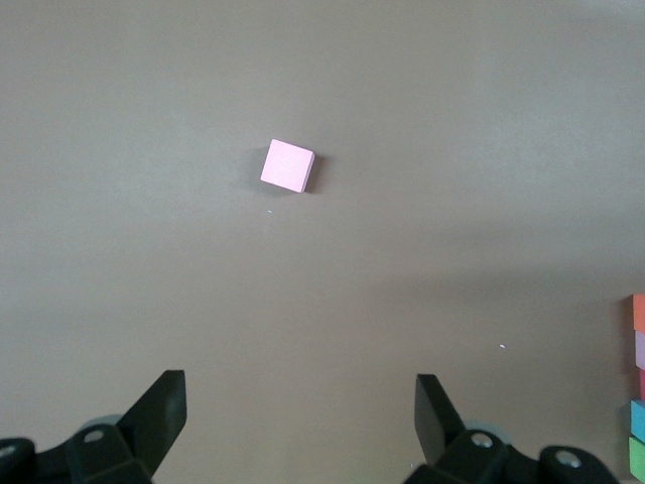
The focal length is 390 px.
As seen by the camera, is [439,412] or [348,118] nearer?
[439,412]

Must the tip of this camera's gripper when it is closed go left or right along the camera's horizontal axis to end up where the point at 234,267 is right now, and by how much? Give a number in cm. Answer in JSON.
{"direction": "left", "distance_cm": 13.8}

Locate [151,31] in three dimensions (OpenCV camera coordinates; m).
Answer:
(-0.267, -0.329, 0.593)

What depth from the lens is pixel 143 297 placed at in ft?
2.115

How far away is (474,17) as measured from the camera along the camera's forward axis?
1.896ft

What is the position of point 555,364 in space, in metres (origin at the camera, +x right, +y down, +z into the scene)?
(0.380, 0.195, 0.639)

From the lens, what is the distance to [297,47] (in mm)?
590

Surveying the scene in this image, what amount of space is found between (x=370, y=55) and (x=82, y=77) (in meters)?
0.449

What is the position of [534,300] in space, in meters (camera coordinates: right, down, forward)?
(0.337, 0.088, 0.627)

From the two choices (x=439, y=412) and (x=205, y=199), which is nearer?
(x=439, y=412)

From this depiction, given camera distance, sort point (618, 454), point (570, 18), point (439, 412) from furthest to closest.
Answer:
point (618, 454) → point (570, 18) → point (439, 412)

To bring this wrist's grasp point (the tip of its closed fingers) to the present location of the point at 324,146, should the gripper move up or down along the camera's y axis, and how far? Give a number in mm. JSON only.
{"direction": "up", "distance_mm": 217}

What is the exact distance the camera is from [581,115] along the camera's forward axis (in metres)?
0.590

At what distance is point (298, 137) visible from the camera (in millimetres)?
606

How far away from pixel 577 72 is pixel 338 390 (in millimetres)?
623

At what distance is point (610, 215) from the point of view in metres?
0.607

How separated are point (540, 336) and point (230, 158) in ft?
1.892

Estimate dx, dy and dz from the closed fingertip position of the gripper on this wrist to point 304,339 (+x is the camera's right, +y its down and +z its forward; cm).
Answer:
(-2.4, 9.1, 48.1)

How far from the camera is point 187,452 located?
0.677m

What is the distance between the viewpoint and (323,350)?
647 millimetres

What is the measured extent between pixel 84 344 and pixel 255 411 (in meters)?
0.313

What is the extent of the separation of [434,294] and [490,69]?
357mm

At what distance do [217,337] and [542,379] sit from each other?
0.545 metres

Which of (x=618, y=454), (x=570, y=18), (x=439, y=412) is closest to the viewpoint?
(x=439, y=412)

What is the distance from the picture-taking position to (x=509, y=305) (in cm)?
62.9

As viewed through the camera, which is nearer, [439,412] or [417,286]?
[439,412]

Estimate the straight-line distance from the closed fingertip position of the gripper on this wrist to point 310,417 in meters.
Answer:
0.549
